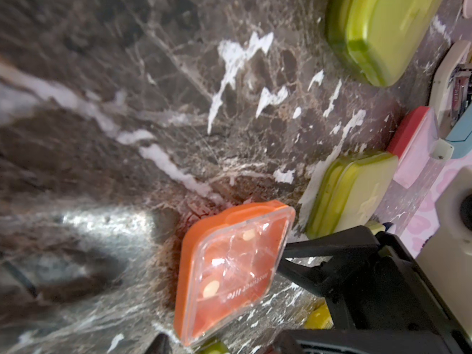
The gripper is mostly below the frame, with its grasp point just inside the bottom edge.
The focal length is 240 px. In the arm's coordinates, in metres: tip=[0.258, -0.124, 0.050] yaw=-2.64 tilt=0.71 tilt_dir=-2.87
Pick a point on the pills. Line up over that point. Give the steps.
Pills: at (211, 289)
Spot straight below the gripper: (191, 304)
Gap right in the image ≈ 0.013 m
Gap up in the image ≈ -0.003 m
Image right, in the arm's axes = (cos(yaw), sin(yaw)) = (cos(-2.64), sin(-2.64)) = (-0.877, -0.481)
Image up, in the arm's axes = (-sin(yaw), cos(yaw)) = (0.481, -0.877)
Move = gap right × image right + gap up × image up = 0.013 × (-0.877, -0.481) + (-0.003) × (0.481, -0.877) = (-0.013, -0.004) m
Target = tip + move = (0.258, -0.124) + (-0.013, -0.004) = (0.245, -0.128) m
Length of the move = √((-0.013)² + (-0.004)²) = 0.014 m
Already lined up (within 0.02 m)? 0.014 < 0.02, so yes
